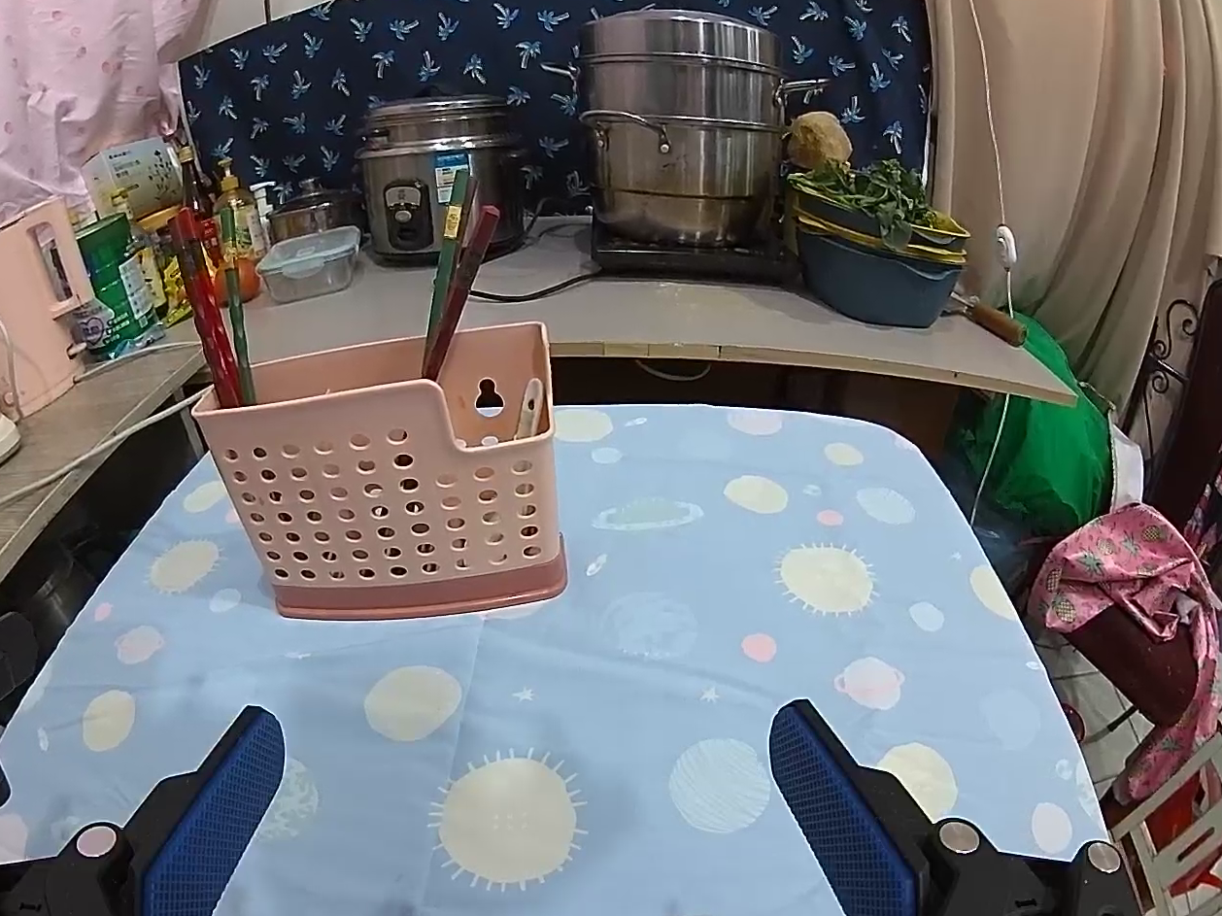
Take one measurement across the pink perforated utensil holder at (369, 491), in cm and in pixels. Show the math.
Actual size ≈ 15.9 cm
Edge pixels: (366, 344), (400, 617)
Apparent size = sqrt((400 - 366)^2 + (617 - 344)^2) = 275 px
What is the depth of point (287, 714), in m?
0.301
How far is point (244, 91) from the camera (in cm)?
84.2
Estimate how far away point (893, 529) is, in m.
0.371
